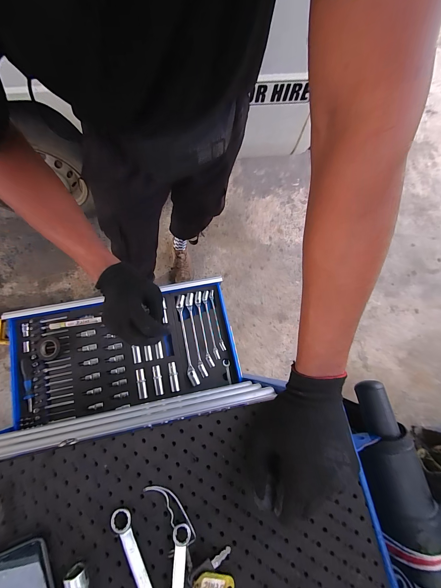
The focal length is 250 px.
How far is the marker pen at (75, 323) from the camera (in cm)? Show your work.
Edges: (49, 327), (101, 319)
Real span across the line of sight ~ 14.8 cm
Span in pixels = sqrt((101 - 49)**2 + (327 - 319)**2) = 53 px
Depth = focal length * real span / span in pixels = 250 * 14.8 / 53 = 69.8 cm
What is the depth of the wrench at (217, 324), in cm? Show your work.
Edges: (210, 290), (223, 352)
Real span across the line of sight ~ 18.6 cm
Span in pixels = sqrt((223 - 210)**2 + (352 - 290)**2) = 63 px
Depth = focal length * real span / span in pixels = 250 * 18.6 / 63 = 73.8 cm
